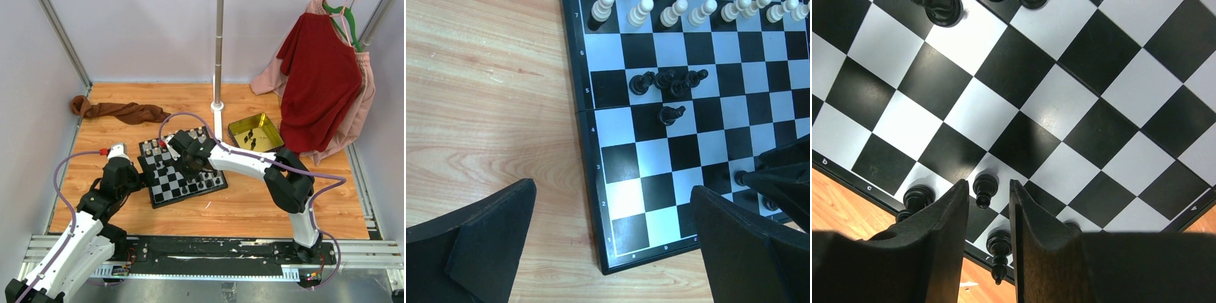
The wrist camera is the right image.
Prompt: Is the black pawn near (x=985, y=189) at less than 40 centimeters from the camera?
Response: Yes.

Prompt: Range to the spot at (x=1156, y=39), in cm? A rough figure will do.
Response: I'd estimate 14 centimeters.

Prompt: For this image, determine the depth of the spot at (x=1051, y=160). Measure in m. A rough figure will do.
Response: The camera is 0.17 meters from the spot at (x=1051, y=160).

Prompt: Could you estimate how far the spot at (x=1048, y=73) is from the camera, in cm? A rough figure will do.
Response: It's about 15 centimeters away.

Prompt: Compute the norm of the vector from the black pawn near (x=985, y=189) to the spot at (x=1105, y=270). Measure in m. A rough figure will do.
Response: Somewhere around 0.14 meters.

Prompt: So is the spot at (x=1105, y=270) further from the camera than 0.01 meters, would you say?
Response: Yes.

